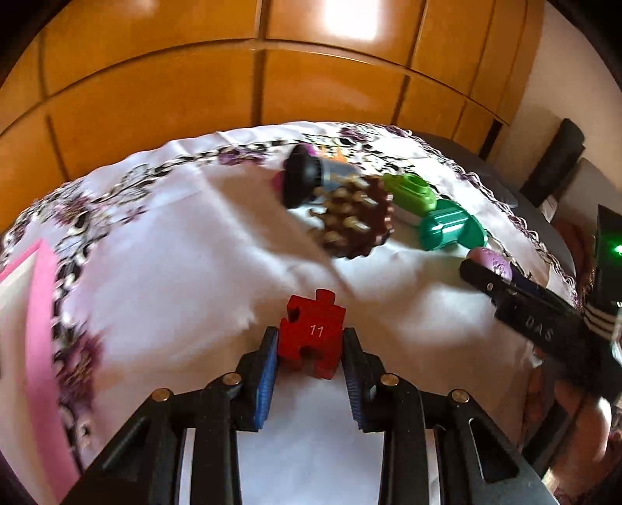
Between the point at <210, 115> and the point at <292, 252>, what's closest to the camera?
The point at <292, 252>.
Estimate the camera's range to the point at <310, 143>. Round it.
Approx. 31 centimeters.
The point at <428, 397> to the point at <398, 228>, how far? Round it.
Approx. 18 centimeters.
